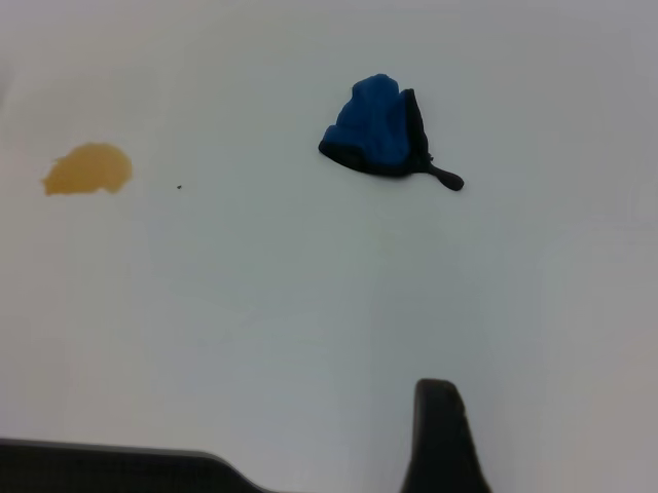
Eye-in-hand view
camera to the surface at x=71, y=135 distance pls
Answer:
63.7 cm
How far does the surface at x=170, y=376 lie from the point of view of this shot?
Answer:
49.4 cm
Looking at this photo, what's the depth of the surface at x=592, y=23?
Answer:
70.8 cm
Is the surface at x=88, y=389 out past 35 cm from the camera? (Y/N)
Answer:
Y
